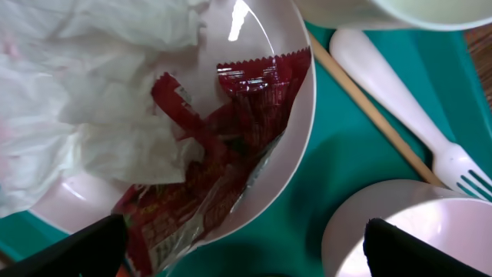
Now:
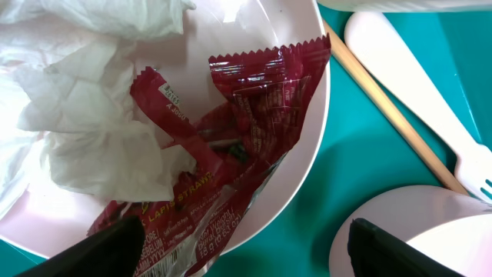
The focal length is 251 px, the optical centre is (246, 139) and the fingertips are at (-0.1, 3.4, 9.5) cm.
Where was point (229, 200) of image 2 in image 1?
[232, 183]
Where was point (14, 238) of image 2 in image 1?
[49, 217]
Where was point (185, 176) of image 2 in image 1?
[194, 166]
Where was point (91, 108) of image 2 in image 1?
[120, 104]
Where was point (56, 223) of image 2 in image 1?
[83, 205]
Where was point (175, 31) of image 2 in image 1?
[192, 43]
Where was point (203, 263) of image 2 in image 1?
[209, 230]
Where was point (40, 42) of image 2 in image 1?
[83, 52]
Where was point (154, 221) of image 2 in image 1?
[166, 203]
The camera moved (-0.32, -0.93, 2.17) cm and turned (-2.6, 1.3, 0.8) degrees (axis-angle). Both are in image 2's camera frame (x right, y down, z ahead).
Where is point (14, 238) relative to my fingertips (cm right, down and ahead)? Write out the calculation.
In image 1: (49, 217)
Lens distortion: small
Corrected for the turn = (49, 217) rotated by (2.6, -1.3, -0.8) degrees = (43, 209)
Parallax in x = 43 − 14 = 29 px
Pixels from centre = 43 − 246 = -203 px
Depth = (focal length × move right − pixels from centre × move ahead) / parallax = (251 × (-0.32) − (-203) × 2.17) / 29 = (-80.32 − (-440.51)) / 29 = 360.19 / 29 = 12.4 cm
Right of the camera = (x − centre x) × depth / focal length = (14 − 246) × 12.4 / 251 = -11.5 cm
Down from the camera = (y − centre y) × depth / focal length = (238 − 139) × 12.4 / 251 = 4.9 cm
Offset = (right, down, depth) − fingertips = (-11.5, 4.9, 12.4) − (-0.1, 3.4, 9.5) = (-11.4, 1.5, 2.9) cm
Would closing now pinch that exact spot? no
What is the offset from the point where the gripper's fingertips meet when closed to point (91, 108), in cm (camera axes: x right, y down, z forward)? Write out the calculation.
In image 1: (120, 104)
Lens distortion: small
Corrected for the turn = (120, 104) rotated by (2.6, -1.3, -0.8) degrees = (111, 94)
Parallax in x = 111 − 91 = 20 px
Pixels from centre = 111 − 246 = -135 px
Depth = (focal length × move right − pixels from centre × move ahead) / parallax = (251 × (-0.32) − (-135) × 2.17) / 20 = (-80.32 − (-292.95)) / 20 = 212.63 / 20 = 10.6 cm
Right of the camera = (x − centre x) × depth / focal length = (91 − 246) × 10.6 / 251 = -6.5 cm
Down from the camera = (y − centre y) × depth / focal length = (108 − 139) × 10.6 / 251 = -1.3 cm
Offset = (right, down, depth) − fingertips = (-6.5, -1.3, 10.6) − (-0.1, 3.4, 9.5) = (-6.4, -4.7, 1.1) cm
Would closing now pinch that exact spot? no
